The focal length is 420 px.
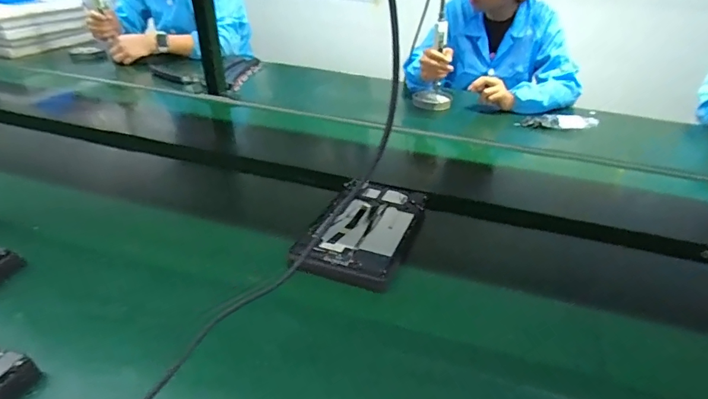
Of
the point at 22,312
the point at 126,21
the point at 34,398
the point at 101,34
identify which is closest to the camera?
the point at 34,398

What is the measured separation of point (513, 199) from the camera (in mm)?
1147

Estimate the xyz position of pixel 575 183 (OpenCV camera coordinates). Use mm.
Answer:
(496, -34, 896)

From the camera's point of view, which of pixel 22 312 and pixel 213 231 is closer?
pixel 22 312

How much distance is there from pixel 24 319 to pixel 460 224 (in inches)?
25.63

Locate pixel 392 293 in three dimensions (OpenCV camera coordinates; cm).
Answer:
(5.4, 12.6, 55.3)

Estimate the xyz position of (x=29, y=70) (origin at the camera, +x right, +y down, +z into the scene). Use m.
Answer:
(-1.136, -0.452, 1.575)

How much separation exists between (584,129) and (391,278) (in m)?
0.83

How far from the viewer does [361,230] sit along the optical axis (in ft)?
2.21

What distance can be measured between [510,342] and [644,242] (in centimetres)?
34.7

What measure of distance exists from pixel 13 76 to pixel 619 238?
1.92 m

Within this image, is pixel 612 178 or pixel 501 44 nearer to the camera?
pixel 612 178

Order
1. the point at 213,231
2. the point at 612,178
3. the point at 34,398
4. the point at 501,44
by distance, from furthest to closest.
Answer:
the point at 501,44 > the point at 612,178 > the point at 213,231 > the point at 34,398

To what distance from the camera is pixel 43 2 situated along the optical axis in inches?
67.37

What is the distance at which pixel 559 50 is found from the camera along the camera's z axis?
126.1 centimetres

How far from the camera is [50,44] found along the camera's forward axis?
1.76m

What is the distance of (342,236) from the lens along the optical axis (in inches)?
25.83

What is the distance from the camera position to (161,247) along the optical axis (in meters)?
0.66

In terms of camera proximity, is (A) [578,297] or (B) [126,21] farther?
(B) [126,21]

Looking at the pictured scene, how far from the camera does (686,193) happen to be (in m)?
0.87

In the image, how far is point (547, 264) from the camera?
76.3cm

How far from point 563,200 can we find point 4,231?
3.524 feet

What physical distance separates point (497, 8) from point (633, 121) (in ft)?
1.71
